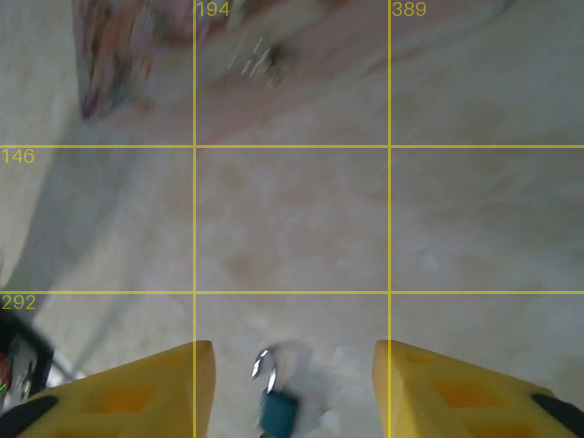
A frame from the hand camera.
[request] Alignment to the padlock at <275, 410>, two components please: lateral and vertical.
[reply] left by 11 millimetres, then down by 137 millimetres
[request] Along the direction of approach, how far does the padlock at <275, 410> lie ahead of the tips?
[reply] 86 millimetres
